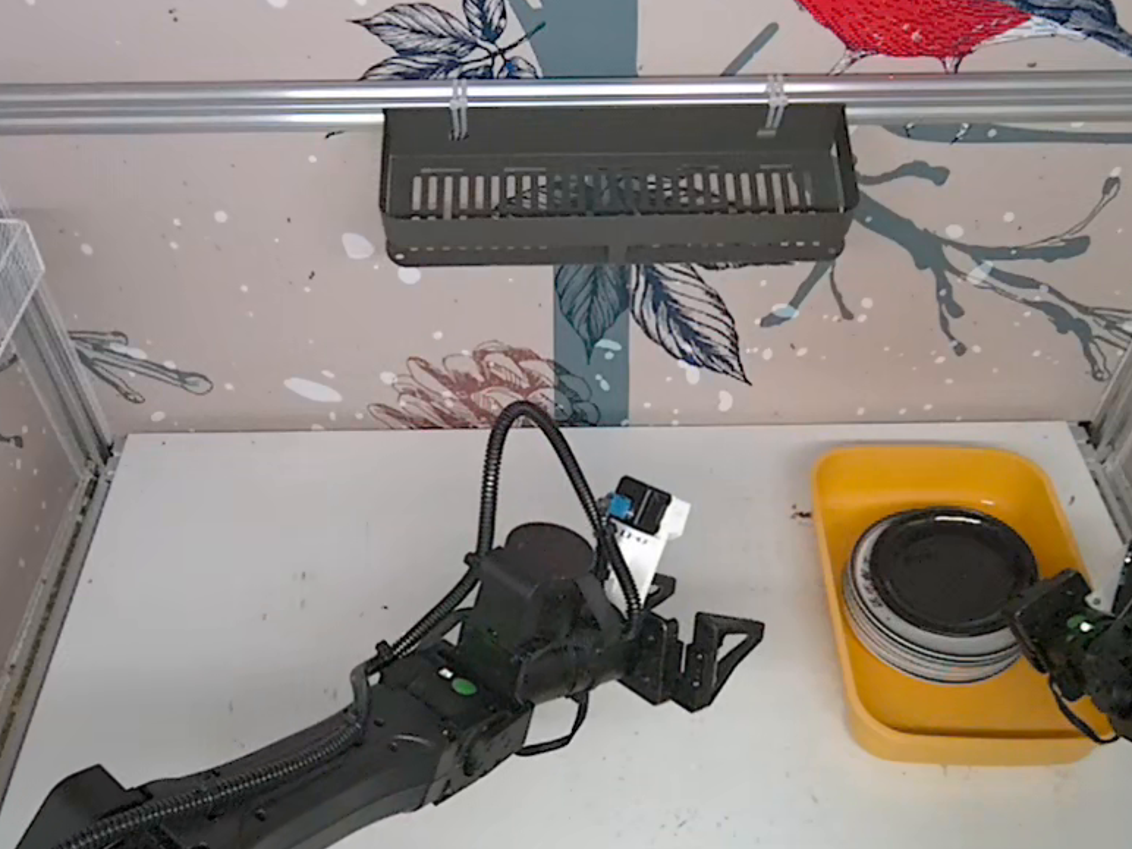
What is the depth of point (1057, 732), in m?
0.851
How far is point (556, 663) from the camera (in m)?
0.692
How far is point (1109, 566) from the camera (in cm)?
111.8
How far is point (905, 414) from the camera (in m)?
1.255
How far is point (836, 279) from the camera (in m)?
1.126
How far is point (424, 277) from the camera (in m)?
1.120
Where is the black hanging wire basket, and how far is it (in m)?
(692, 192), 1.068 m
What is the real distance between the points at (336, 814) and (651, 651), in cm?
26.1
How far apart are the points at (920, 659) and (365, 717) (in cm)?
59.1
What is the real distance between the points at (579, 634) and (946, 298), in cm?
67.2
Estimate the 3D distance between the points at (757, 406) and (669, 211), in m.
0.278
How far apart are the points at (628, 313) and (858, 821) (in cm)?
57.1
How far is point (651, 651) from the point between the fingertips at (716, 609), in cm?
10.6
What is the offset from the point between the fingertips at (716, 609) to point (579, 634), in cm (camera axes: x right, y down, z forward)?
-10.6, 0.9, -10.0
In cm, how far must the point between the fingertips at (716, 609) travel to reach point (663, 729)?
21.7
